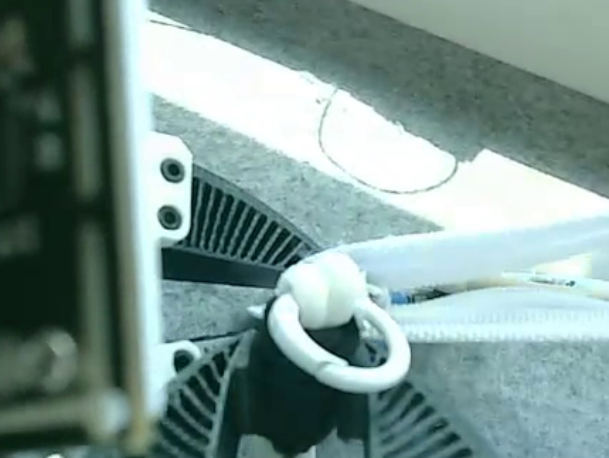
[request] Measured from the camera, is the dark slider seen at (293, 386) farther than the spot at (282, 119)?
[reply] no
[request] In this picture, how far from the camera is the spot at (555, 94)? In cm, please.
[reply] ~48.2 cm
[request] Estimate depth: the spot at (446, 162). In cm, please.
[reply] ~41.8 cm
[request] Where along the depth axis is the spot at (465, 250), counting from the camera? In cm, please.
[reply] ~12.8 cm
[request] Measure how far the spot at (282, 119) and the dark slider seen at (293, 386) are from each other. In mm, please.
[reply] ~329 mm
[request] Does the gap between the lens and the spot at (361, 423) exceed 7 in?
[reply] no
